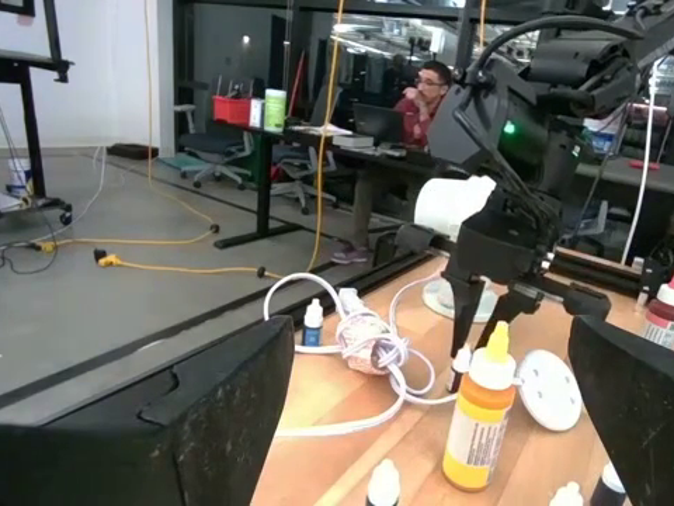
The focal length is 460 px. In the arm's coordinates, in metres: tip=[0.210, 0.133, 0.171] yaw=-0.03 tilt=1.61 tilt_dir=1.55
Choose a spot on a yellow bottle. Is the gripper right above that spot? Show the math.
Yellow bottle: pixel (480, 408)
Where the gripper would land: below the image
Offset right in the image ≈ 0.062 m
Offset up in the image ≈ 0.143 m
Image right, in the arm's axes = (cos(yaw), sin(yaw)) = (cos(-0.03), sin(-0.03)) = (1.000, -0.030)
Image up, in the arm's axes = (-sin(yaw), cos(yaw)) = (0.030, 1.000)
Move = offset right × image right + offset up × image up = 0.062 × (1.000, -0.030) + 0.143 × (0.030, 1.000) = (0.066, 0.141) m
New position = tip + move = (0.210, 0.133) + (0.066, 0.141) = (0.276, 0.274) m
Length of the move = √(0.066² + 0.141²) = 0.156 m
Lined up (within 0.02 m)? 0.156 ≥ 0.02, so no
